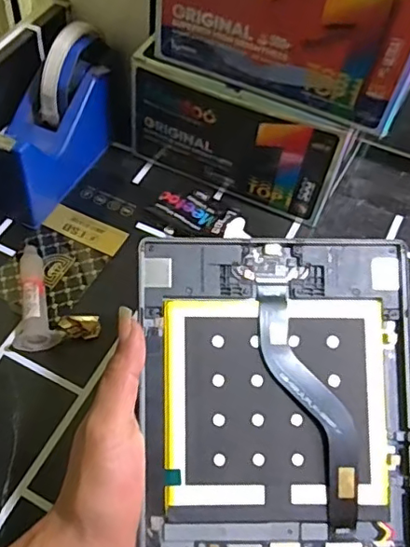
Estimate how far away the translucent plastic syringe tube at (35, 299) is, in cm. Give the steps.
Opposite edges: (34, 246), (26, 354)
Physical size ≈ 8.2 cm
Size in the image = √((34 − 26)² + (354 − 246)²) = 108 px
Focal length ≈ 550 px
Distance from the camera = focal length × physical size ÷ size in the image = 550 × 8.2 ÷ 108 = 41.8 cm
